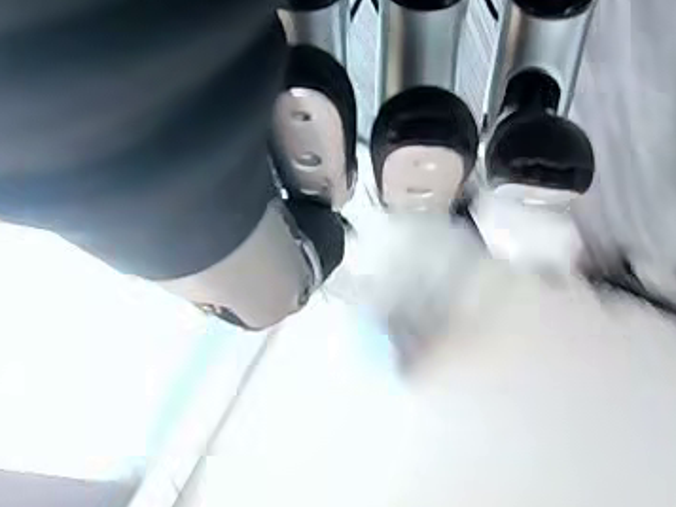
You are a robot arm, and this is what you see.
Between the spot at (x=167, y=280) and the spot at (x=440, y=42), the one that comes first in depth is the spot at (x=167, y=280).
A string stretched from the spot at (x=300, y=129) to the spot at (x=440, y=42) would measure 3.7 cm.
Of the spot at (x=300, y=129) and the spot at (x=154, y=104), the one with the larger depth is the spot at (x=300, y=129).
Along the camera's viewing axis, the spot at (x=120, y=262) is 7.7 cm out.
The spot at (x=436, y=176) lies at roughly 11.5 cm from the camera.
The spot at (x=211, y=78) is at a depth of 6.2 cm.
